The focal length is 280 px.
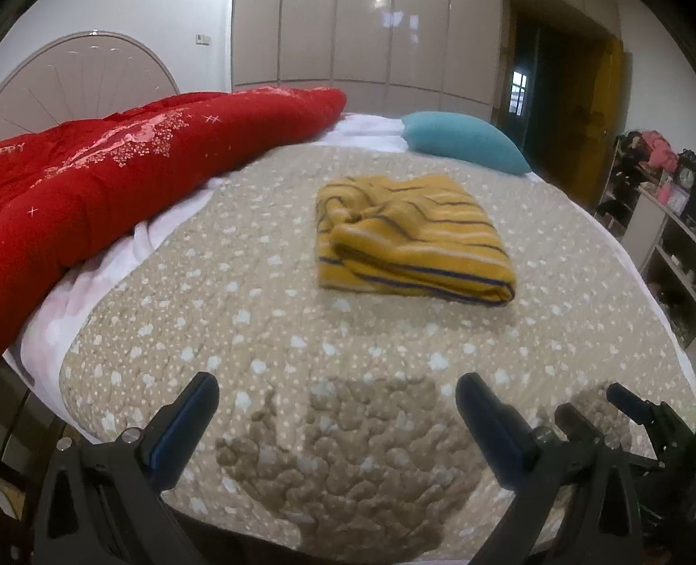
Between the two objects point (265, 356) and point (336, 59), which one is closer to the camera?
point (265, 356)

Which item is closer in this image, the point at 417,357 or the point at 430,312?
the point at 417,357

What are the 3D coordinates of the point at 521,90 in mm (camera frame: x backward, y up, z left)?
(-1882, 1932, -1754)

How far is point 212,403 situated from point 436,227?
26.7cm

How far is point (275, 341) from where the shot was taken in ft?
0.749

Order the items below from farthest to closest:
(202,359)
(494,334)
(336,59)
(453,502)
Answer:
(336,59)
(494,334)
(202,359)
(453,502)

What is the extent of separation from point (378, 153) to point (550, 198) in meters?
0.460

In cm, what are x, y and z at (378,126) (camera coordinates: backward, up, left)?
(-105.3, 66.8, -13.3)

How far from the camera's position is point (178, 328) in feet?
0.724

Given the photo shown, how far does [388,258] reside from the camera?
0.258 meters

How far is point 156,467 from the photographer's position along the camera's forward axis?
51 mm

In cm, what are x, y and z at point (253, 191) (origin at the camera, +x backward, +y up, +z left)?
(-44.8, 15.9, 16.2)

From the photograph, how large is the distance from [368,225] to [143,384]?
246 millimetres

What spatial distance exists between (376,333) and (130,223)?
0.419 meters

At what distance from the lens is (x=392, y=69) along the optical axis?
5.078ft

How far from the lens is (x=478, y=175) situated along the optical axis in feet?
1.964

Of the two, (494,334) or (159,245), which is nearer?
(494,334)

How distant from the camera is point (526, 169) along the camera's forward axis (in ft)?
2.265

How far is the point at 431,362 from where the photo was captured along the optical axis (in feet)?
0.730

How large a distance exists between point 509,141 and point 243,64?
79.79 inches

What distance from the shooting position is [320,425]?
175 millimetres

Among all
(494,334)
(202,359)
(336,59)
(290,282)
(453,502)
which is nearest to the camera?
(453,502)

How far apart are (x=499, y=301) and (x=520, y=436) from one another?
0.250m
